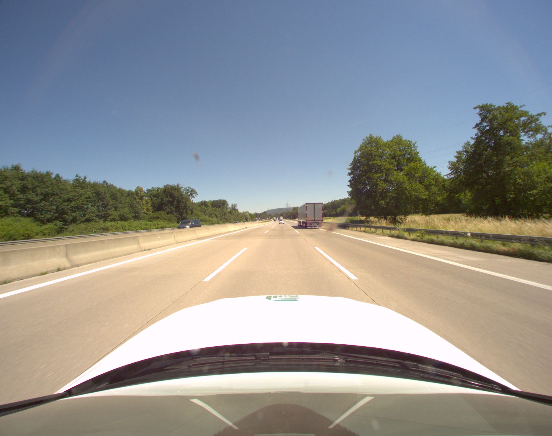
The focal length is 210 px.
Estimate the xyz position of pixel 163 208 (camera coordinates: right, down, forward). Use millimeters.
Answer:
(-41525, -2959, 73804)

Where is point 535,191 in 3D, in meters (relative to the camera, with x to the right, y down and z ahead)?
(25.30, -2.45, 20.47)

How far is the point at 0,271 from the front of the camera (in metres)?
5.35

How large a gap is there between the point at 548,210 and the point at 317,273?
97.7 ft

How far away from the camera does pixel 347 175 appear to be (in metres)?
32.4

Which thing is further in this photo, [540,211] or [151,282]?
[540,211]

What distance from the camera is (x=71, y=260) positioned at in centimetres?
708

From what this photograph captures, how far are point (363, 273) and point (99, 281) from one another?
6.92 meters

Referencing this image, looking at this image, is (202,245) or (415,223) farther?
(415,223)

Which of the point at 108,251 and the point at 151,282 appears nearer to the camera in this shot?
the point at 151,282

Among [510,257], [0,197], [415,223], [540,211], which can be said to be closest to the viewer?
[510,257]

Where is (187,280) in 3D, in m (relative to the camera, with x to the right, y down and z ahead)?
(-2.38, 1.61, 5.30)

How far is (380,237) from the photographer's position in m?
16.2

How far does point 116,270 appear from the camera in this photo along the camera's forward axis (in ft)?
21.7

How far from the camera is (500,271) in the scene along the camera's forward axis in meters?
5.60

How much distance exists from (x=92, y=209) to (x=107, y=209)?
5256 millimetres

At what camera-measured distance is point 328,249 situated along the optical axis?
10175 millimetres

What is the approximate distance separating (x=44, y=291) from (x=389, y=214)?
34.0 meters

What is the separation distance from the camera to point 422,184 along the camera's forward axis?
26394mm

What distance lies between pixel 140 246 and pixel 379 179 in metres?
26.7

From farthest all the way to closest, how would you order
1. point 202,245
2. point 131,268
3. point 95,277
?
point 202,245, point 131,268, point 95,277

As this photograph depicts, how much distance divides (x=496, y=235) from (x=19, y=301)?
15.3 m

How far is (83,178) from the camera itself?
5559 cm
